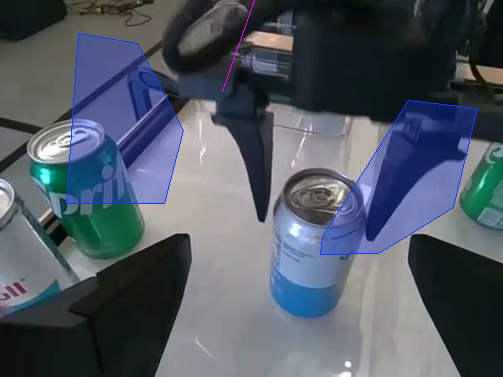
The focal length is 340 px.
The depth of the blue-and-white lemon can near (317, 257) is 218 millimetres.
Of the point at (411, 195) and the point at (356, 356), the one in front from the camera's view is the point at (356, 356).
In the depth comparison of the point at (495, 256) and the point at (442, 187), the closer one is the point at (495, 256).
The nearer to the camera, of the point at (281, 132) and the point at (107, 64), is the point at (281, 132).
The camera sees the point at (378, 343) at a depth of 273 millimetres.
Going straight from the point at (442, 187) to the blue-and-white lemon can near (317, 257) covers 267 millimetres.
